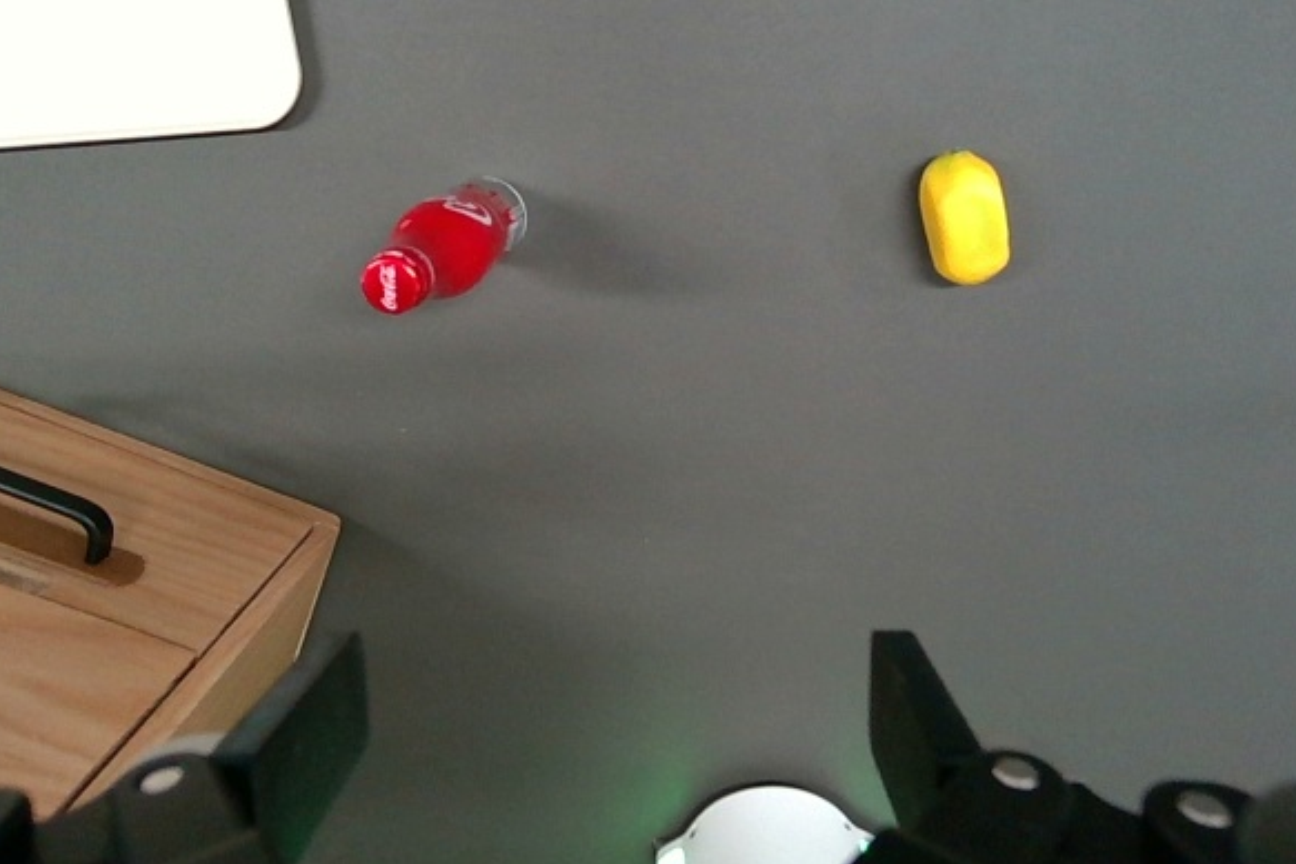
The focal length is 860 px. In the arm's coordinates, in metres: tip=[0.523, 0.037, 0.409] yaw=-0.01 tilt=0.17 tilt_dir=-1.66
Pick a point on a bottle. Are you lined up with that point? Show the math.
Bottle: at (445, 243)
Spot straight below the gripper: (657, 246)
Offset right in the image: about -0.099 m
Offset up in the image: about 0.028 m
Image right, in the arm's axes = (cos(yaw), sin(yaw)) = (cos(-0.01), sin(-0.01)) = (1.000, -0.010)
Image up, in the arm's axes = (-sin(yaw), cos(yaw)) = (0.010, 1.000)
Move = offset right * image right + offset up * image up = -0.099 * (1.000, -0.010) + 0.028 * (0.010, 1.000) = (-0.099, 0.029) m
Target = tip + move = (0.523, 0.037) + (-0.099, 0.029) = (0.424, 0.066) m
Length of the move = sqrt((-0.099)^2 + 0.029^2) = 0.103 m
Lined up (within 0.02 m)? 0.103 >= 0.02, so no
